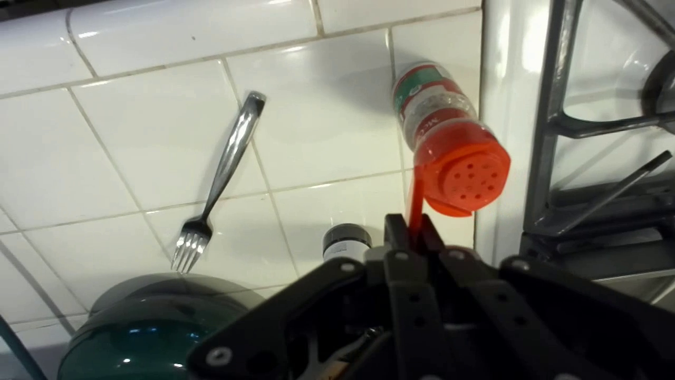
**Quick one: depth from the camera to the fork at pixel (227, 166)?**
30.0 centimeters

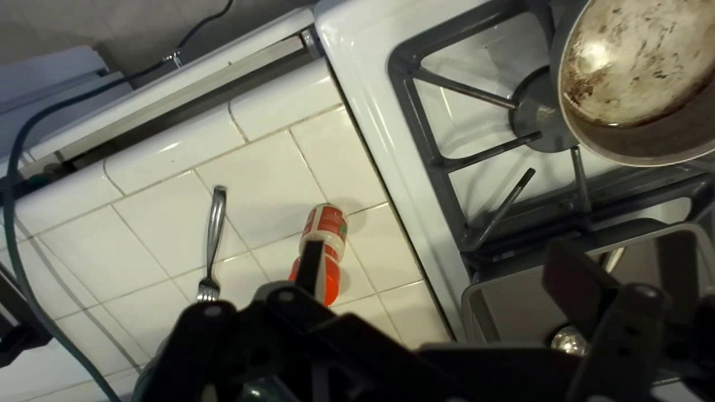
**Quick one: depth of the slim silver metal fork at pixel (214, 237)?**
45.5 centimeters

